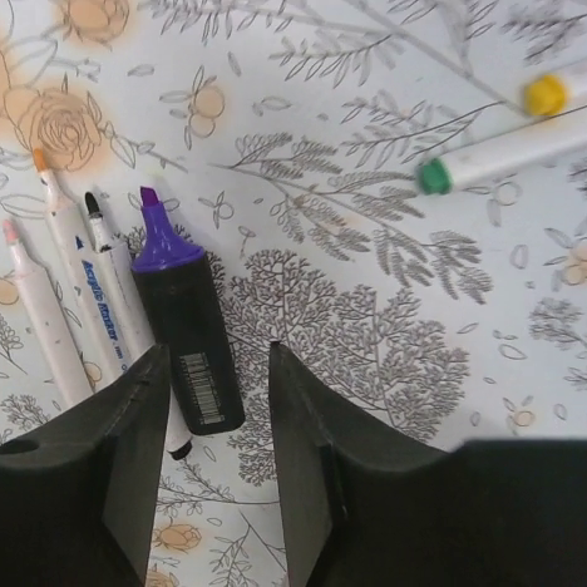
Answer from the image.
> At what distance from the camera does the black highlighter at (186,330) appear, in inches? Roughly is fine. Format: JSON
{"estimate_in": 7}
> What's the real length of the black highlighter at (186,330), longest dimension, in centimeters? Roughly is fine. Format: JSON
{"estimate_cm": 10}
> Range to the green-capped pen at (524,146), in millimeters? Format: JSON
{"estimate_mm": 155}
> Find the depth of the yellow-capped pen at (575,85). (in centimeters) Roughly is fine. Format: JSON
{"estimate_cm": 15}
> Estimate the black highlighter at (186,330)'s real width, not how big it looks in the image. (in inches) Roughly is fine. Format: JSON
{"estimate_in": 1}
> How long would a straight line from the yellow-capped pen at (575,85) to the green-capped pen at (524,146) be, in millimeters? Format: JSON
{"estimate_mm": 20}
